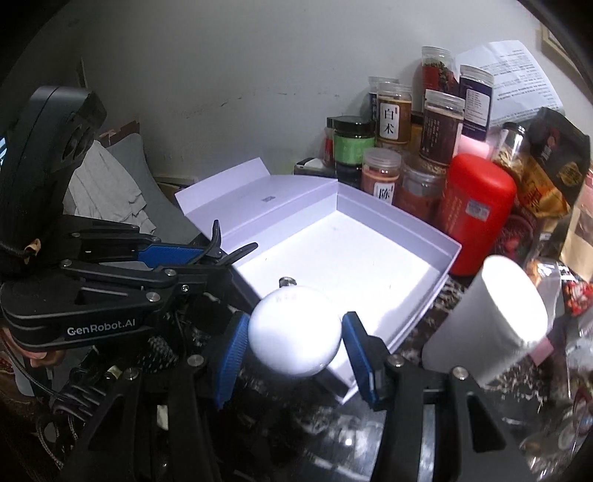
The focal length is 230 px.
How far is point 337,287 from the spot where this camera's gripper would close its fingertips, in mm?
157

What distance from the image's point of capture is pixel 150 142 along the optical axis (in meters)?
0.844

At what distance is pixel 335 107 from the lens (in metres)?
0.417

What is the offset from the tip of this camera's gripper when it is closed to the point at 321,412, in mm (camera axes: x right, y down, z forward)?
(25, 110, 47)

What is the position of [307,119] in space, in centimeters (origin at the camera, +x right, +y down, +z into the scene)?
(3.2, -32.4, 46.9)

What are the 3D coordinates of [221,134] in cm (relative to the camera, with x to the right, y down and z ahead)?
(-22.9, -38.5, 62.2)

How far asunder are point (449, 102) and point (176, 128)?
34.59 inches

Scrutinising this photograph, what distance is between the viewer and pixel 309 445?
6.03 inches

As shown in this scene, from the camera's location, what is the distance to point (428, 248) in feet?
0.910

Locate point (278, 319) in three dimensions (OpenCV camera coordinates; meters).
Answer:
(-0.008, 0.030, 0.107)

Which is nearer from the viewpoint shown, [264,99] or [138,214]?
[264,99]

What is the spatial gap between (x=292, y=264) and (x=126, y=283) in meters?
0.238

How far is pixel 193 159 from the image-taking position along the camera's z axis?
764 mm

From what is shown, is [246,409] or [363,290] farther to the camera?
[363,290]

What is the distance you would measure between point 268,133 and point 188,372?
23.82 inches

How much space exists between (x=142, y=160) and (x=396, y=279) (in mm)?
998

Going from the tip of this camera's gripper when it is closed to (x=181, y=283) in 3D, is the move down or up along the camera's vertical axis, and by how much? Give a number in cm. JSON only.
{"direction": "up", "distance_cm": 2.1}

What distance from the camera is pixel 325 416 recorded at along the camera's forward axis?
6.83 inches

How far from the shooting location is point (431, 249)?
27.2cm

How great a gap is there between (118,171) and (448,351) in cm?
106.3

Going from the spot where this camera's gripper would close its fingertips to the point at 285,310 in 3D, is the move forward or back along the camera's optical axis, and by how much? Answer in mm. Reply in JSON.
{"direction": "back", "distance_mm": 21}

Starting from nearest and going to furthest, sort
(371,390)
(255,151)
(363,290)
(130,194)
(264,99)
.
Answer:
(371,390)
(363,290)
(264,99)
(255,151)
(130,194)

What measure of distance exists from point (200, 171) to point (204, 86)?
0.341 meters

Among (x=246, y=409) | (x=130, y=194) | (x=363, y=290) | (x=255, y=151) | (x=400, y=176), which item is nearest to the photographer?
(x=246, y=409)

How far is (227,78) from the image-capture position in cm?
47.8

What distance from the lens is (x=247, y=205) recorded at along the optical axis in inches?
13.67

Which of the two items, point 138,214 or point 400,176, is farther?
point 138,214
